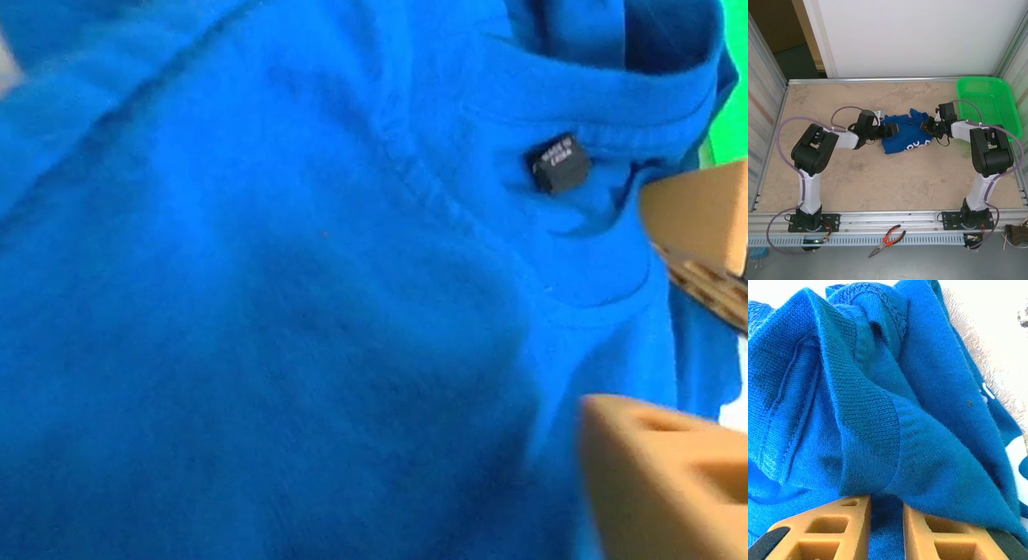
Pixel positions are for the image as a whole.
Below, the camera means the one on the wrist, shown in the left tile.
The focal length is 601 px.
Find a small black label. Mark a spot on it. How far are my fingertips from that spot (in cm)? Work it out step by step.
Where the fingertips would meet: at (387, 423), depth: about 9.4 cm
Small black label: at (556, 163), depth: about 15.3 cm
Forward = object depth - fingertip depth = 15.3 - 9.4 = 5.9 cm
Right of the fingertips: about 4.4 cm
Down from the fingertips: about -4.5 cm
Straight-line distance = sqrt(forward^2 + right^2 + down^2) = sqrt(5.9^2 + 4.4^2 + (-4.5)^2) = 8.6 cm
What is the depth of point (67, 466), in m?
0.070
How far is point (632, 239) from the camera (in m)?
0.166
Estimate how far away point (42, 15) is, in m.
0.087
